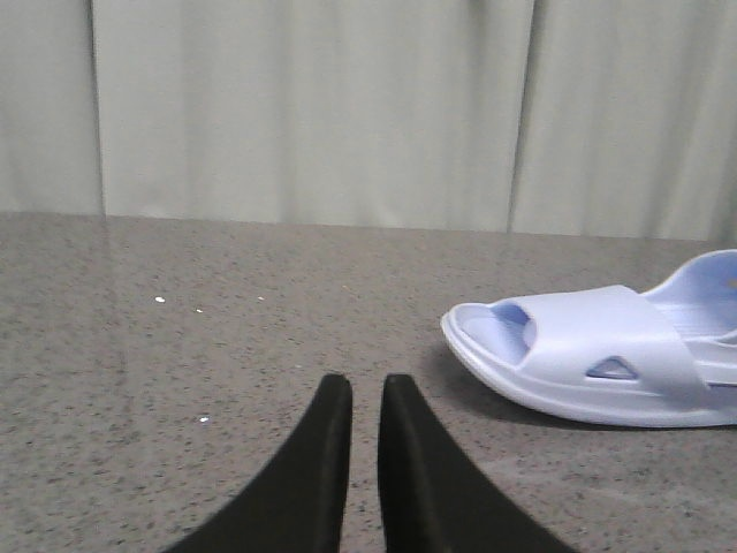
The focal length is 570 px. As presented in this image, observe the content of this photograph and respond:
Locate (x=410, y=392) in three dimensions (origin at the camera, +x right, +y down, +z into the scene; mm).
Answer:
(7, 25, 103)

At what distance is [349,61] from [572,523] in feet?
1.52

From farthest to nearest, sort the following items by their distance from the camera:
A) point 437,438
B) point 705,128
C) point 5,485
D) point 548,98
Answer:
point 705,128, point 548,98, point 5,485, point 437,438

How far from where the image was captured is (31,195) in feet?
1.88

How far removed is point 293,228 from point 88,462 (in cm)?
36.6

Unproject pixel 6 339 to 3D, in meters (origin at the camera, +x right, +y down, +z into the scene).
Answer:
(-0.226, 0.053, 0.357)

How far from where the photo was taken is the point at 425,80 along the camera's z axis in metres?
0.59

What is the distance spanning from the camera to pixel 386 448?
98 millimetres

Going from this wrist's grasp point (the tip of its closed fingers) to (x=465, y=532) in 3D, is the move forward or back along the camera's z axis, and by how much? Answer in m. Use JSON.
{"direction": "back", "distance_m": 0.052}

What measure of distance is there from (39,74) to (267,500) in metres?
0.58

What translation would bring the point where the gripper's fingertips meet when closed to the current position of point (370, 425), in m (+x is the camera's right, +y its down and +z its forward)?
(0.001, 0.059, 0.190)

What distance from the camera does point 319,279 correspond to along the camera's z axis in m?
0.48

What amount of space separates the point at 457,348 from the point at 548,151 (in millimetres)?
390

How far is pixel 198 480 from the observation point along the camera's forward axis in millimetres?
259

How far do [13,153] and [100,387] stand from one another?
0.35 m

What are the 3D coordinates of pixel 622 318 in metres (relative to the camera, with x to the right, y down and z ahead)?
(0.143, 0.037, 0.323)

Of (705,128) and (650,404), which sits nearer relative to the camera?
(650,404)

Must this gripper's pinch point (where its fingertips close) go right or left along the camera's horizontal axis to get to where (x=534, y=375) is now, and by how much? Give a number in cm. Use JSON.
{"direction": "right", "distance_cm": 8.9}

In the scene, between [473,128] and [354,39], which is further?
[473,128]

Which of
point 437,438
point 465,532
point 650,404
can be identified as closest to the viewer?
point 465,532

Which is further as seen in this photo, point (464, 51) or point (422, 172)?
point (422, 172)

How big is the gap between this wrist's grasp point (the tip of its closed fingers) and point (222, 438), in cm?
19.5

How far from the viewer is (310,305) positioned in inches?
17.09

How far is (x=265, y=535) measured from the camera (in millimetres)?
63

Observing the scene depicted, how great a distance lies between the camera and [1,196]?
57.0cm

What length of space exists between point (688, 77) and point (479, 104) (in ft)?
0.80

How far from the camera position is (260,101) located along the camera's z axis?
22.69 inches
